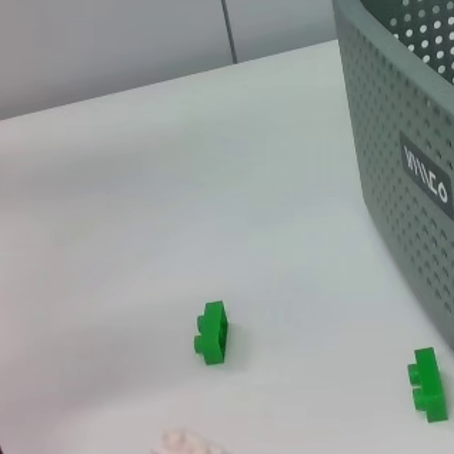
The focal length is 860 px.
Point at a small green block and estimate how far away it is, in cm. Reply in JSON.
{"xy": [212, 341], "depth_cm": 43.5}
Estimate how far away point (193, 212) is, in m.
0.564
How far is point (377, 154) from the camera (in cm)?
45.5
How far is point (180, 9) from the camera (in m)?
0.759
